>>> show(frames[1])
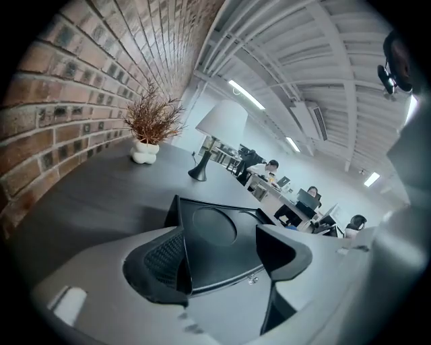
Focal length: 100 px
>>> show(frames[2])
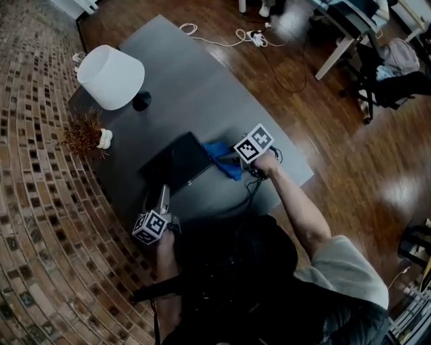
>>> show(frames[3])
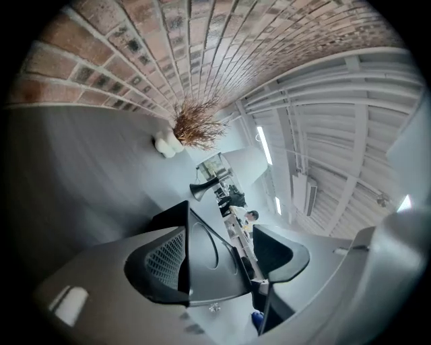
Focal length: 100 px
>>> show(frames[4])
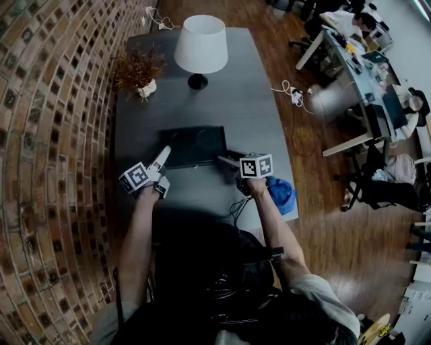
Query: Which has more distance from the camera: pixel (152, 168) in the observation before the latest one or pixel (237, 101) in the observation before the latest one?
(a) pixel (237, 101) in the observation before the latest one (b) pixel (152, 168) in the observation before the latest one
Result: a
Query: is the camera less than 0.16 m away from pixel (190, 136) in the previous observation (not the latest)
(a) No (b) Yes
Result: a
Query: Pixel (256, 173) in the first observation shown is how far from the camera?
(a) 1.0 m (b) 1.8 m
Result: b
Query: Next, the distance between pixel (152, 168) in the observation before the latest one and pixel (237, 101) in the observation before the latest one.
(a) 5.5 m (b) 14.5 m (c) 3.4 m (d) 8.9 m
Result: c
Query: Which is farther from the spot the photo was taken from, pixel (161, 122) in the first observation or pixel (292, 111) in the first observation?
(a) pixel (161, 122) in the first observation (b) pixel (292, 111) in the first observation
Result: b
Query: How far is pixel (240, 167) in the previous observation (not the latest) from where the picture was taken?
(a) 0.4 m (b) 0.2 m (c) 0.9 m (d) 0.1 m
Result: a
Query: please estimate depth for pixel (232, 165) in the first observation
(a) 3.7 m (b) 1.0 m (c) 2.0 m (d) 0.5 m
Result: a
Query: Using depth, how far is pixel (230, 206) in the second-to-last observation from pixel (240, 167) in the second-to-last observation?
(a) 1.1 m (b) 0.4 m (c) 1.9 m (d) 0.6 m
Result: c
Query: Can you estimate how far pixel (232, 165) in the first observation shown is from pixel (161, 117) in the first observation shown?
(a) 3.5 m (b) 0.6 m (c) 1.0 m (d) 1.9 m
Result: a
